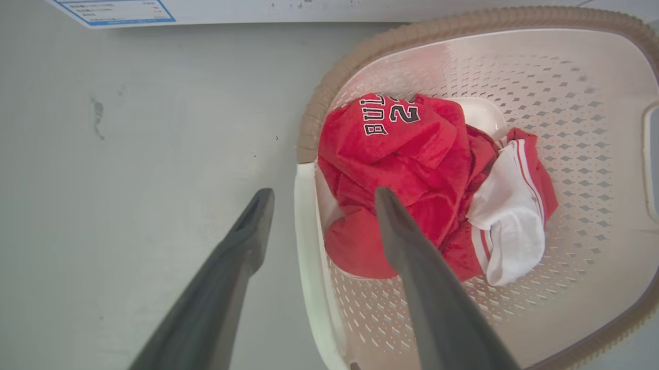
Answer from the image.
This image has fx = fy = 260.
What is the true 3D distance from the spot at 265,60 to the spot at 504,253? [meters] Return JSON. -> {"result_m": 0.315}
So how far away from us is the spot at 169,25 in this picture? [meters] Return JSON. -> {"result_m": 0.270}
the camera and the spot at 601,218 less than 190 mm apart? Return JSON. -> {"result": false}
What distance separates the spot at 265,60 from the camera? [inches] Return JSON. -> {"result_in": 11.3}
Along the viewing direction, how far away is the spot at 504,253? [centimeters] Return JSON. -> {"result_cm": 23.3}
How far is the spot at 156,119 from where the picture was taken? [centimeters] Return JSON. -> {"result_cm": 27.9}
